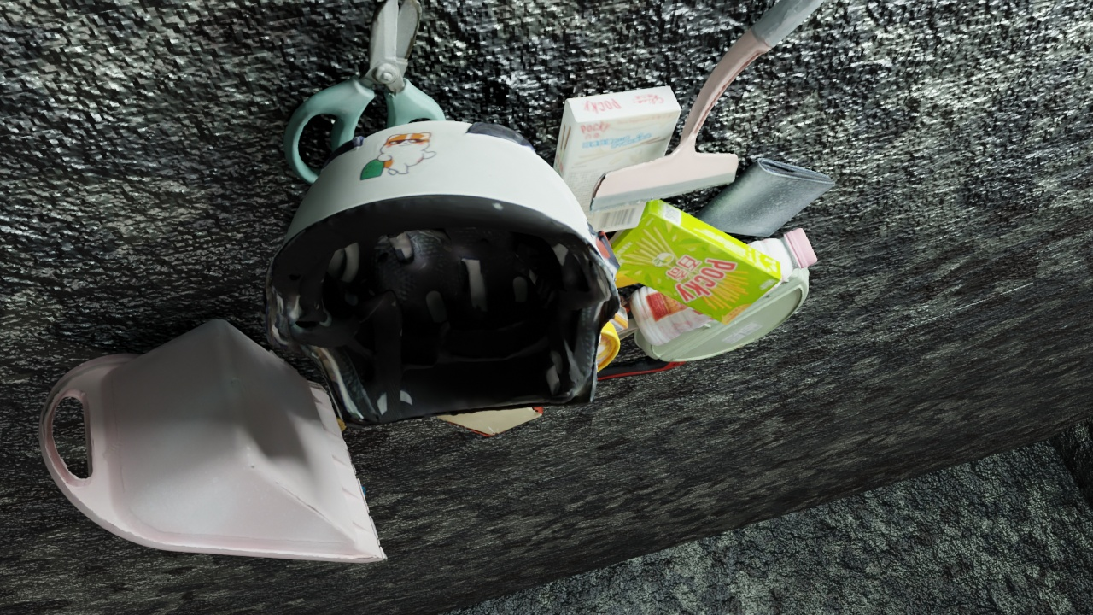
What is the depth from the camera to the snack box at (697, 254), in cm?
76.5
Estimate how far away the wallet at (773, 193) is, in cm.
77.4
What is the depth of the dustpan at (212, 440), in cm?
70.8
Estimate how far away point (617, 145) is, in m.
0.633
